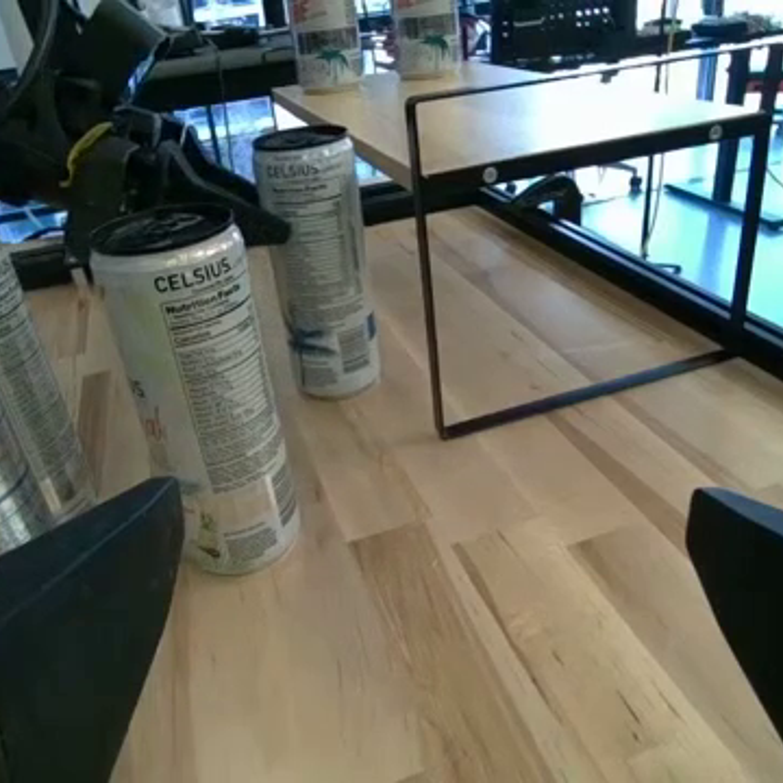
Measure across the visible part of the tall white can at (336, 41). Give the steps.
Real size ≈ 5.4 cm
Endpoints: (296, 47), (360, 39)
Size in the image = √((360 - 296)² + (47 - 39)²) = 64 px
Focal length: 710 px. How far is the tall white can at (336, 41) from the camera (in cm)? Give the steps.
Distance = focal length · real size / size in the image = 710 · 5.4 / 64 = 59.9 cm
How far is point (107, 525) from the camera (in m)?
0.083
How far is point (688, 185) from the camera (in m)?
3.495
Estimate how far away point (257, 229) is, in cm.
37.3
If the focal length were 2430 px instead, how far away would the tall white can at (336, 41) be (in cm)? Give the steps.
Distance = focal length · real size / size in the image = 2430 · 5.4 / 64 = 205.0 cm
